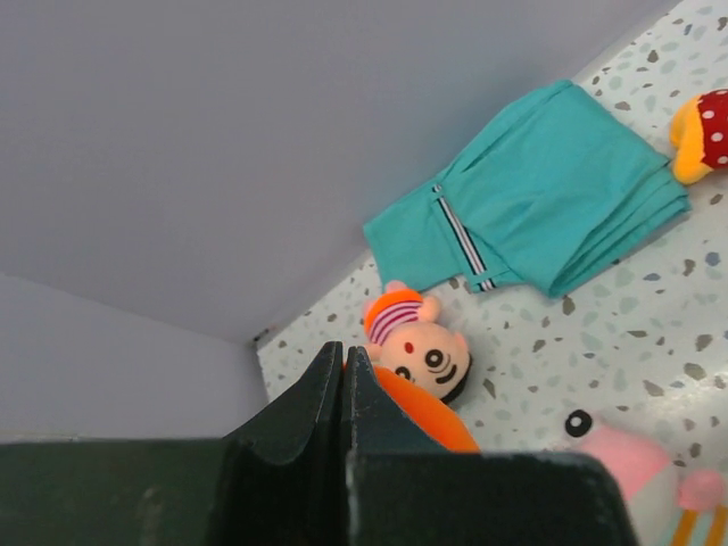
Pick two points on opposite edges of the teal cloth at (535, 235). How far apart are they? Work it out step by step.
True span ≈ 24.0 cm
Edges: (469, 143), (574, 288)
Span in pixels = sqrt((574 - 469)^2 + (288 - 143)^2) = 179 px
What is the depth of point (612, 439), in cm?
39.6
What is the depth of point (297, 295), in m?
0.794
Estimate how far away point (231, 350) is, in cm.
81.6
